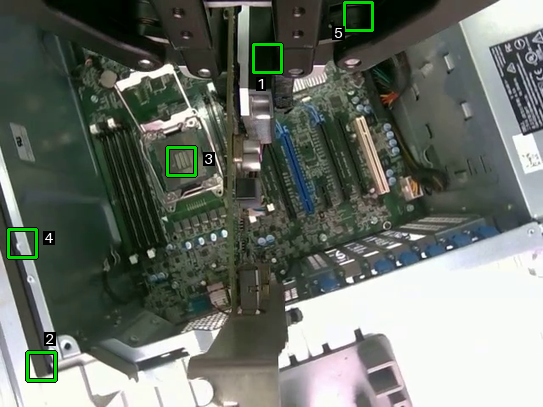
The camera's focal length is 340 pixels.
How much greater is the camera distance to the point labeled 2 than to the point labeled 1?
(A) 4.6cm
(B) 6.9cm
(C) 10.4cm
(C) 10.4cm
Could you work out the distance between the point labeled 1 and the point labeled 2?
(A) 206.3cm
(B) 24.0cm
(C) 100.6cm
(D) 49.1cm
(B) 24.0cm
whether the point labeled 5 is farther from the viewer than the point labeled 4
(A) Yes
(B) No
(B) No
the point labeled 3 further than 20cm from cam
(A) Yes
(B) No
(A) Yes
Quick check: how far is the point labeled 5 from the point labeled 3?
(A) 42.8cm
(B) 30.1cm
(B) 30.1cm
